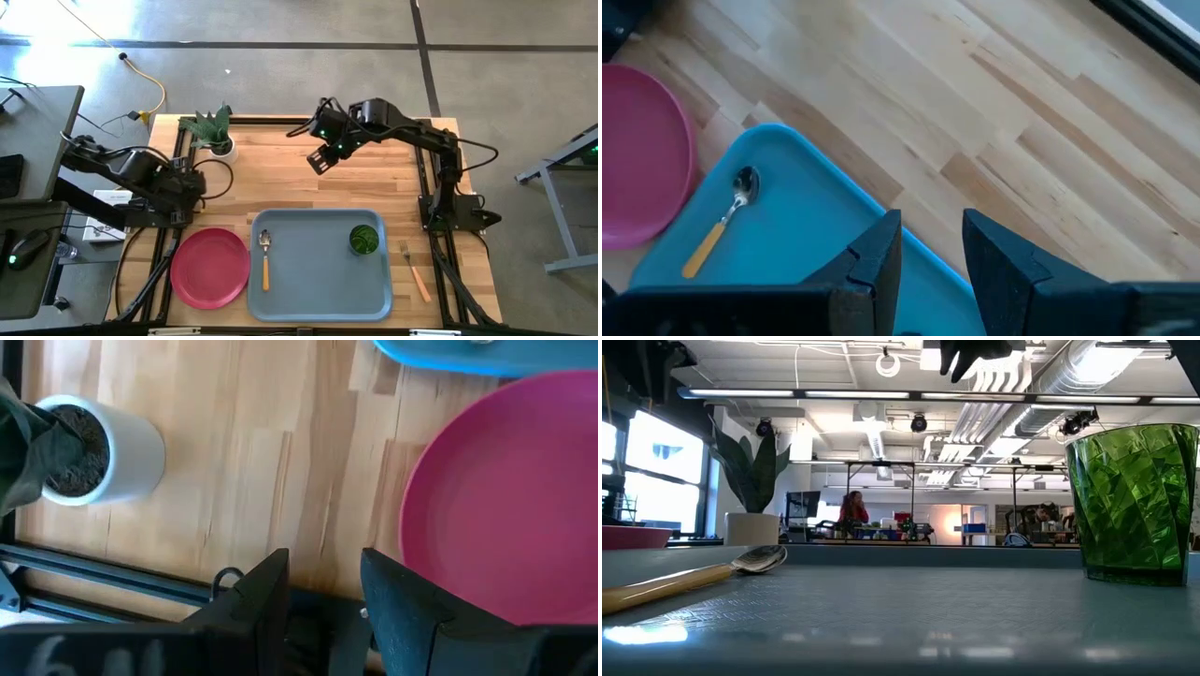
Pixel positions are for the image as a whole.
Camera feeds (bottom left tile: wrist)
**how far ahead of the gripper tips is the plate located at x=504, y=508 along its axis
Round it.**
About 16 centimeters

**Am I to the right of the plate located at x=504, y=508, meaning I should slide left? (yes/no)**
No

